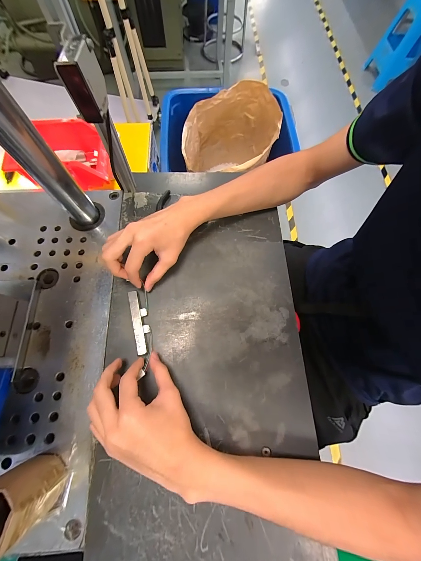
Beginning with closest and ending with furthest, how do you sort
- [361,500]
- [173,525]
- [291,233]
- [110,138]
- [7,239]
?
1. [361,500]
2. [173,525]
3. [110,138]
4. [7,239]
5. [291,233]

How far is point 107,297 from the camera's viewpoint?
343mm

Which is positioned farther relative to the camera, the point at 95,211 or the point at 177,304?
the point at 95,211

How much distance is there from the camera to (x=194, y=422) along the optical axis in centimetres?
29.5

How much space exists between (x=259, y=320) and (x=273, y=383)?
0.093 m

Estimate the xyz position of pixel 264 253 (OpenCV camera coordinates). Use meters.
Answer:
(0.096, -0.048, 0.382)

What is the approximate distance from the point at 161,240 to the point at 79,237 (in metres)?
0.188

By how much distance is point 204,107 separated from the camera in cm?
72.9

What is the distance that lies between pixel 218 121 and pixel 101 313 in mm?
862

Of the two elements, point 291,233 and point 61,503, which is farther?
point 291,233

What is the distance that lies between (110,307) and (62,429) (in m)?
0.170

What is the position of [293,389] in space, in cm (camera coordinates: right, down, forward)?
(12.0, 15.7, 30.8)

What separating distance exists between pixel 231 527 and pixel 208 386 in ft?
0.524

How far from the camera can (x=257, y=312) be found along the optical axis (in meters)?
0.348

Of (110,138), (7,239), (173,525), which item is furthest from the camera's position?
(7,239)

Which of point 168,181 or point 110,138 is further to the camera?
point 168,181

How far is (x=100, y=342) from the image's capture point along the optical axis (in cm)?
31.9

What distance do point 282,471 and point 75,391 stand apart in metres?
0.286

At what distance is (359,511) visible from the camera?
22.4 cm

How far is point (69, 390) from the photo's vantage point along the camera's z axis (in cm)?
30.0

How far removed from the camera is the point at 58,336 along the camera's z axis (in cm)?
32.2

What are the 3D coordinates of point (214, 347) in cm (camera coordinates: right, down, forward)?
(0.6, 10.3, 32.5)

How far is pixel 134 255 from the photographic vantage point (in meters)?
0.288
